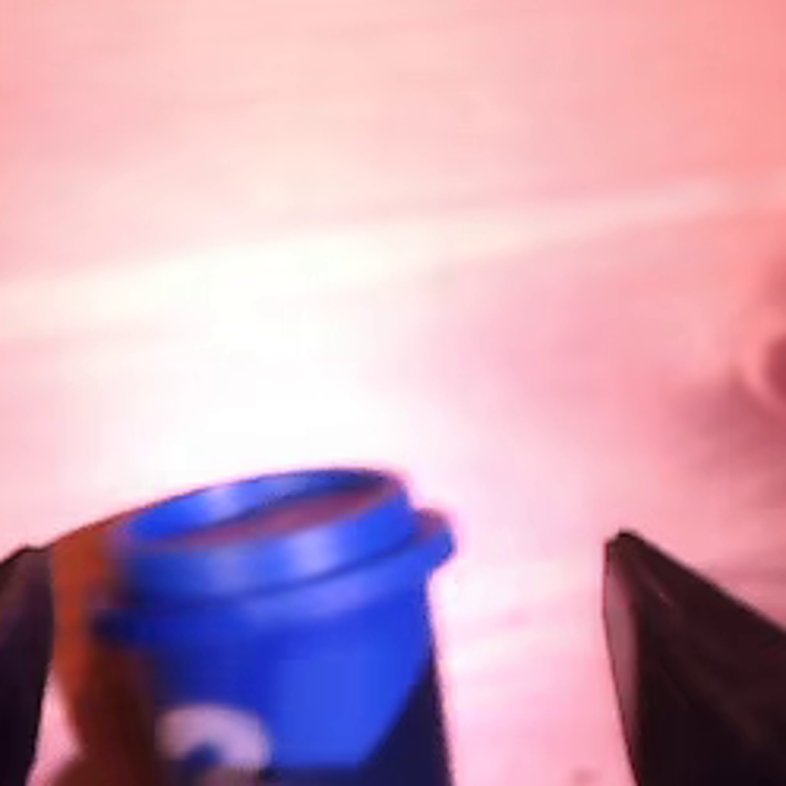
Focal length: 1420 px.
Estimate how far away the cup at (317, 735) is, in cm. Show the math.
Physical size ~ 2.6 cm
Edge pixels: (159, 740), (443, 732)
Apparent size = sqrt((443 - 159)**2 + (740 - 732)**2) = 284 px
Depth = focal length * physical size / apparent size = 1420 * 2.6 / 284 = 13.0 cm
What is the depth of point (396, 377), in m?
0.167
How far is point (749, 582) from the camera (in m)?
0.173
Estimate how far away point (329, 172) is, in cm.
17.1
